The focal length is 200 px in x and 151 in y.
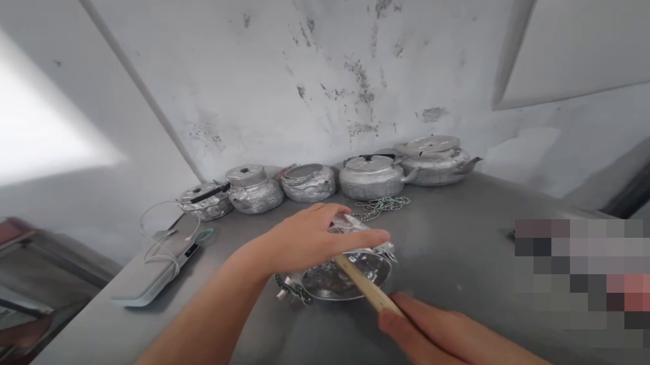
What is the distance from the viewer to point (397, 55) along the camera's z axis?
47.4 cm

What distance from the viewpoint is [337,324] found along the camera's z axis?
0.231 meters

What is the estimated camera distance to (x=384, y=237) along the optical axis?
0.658ft

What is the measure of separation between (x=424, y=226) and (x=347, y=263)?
0.688 feet

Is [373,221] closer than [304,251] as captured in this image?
No

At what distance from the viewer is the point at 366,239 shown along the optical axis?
0.624ft

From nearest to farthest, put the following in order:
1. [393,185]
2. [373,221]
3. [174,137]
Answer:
[373,221]
[393,185]
[174,137]

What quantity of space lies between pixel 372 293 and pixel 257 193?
36.4 centimetres

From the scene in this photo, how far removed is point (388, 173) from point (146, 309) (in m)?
0.556

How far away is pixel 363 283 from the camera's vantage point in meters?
0.214

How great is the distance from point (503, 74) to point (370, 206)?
477 mm

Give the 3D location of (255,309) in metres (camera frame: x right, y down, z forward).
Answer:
(-0.098, 0.241, 0.258)

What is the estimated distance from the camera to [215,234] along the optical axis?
17.91 inches

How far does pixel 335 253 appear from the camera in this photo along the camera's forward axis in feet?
0.581

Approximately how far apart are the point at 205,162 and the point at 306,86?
0.394 meters

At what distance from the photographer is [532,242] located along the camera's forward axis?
1.250 ft

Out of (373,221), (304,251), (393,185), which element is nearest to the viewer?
(304,251)

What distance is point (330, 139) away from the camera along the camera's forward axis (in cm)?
57.1

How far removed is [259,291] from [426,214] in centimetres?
35.8

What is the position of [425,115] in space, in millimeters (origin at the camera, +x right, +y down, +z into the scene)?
(247, -222, 564)

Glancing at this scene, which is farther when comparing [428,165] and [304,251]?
[428,165]

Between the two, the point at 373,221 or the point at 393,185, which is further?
the point at 393,185

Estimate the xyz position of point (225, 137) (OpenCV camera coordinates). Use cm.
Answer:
(-28.1, -16.6, 53.2)
